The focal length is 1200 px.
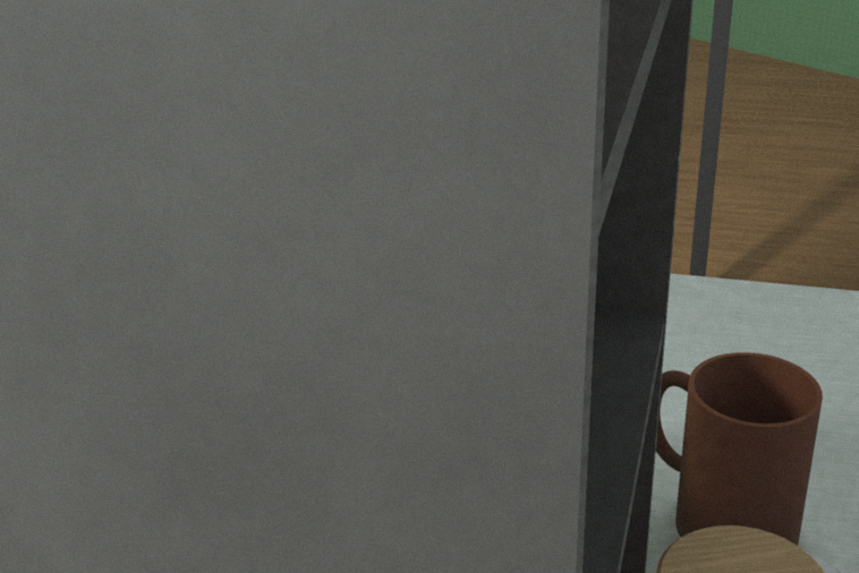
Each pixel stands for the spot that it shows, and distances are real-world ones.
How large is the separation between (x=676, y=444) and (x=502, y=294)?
614 mm

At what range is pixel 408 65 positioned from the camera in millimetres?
217

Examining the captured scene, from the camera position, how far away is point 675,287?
1003 millimetres

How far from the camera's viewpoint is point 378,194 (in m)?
0.232

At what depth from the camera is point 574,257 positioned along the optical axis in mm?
228

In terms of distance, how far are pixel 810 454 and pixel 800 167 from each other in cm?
287.0

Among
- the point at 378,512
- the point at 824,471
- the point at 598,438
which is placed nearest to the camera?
the point at 378,512

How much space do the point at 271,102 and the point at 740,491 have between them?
1.729ft

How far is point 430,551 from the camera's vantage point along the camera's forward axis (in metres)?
0.275

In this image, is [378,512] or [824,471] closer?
[378,512]

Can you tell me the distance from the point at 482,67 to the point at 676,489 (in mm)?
611

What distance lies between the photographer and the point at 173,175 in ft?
0.796

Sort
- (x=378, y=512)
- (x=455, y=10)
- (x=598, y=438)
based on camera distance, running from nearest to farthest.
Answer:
(x=455, y=10), (x=378, y=512), (x=598, y=438)

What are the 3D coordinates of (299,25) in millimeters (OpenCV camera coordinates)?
(-24, -48, 219)

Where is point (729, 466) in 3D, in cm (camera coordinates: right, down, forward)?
(17.0, 10.2, 68.3)

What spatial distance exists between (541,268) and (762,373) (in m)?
0.532

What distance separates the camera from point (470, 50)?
213 mm

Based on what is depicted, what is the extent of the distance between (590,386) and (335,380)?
0.054 m

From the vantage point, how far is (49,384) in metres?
0.281

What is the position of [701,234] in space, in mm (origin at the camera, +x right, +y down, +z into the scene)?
(596, -115, 2630)

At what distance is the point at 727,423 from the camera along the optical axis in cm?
67.0

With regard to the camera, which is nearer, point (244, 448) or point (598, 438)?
point (244, 448)

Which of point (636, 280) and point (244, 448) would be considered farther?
point (636, 280)
